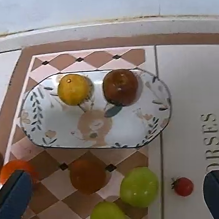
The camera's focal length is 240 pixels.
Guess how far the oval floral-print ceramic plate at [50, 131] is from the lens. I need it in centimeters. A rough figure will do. That's 43 centimeters.
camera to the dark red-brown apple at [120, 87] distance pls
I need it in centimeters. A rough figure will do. Somewhere near 39 centimeters.
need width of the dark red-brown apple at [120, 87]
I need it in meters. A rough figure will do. Somewhere near 0.06 meters.
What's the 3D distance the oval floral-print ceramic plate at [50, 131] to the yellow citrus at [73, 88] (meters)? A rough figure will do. About 0.09 meters.
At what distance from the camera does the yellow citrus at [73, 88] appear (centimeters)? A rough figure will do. Maybe 41 centimeters.
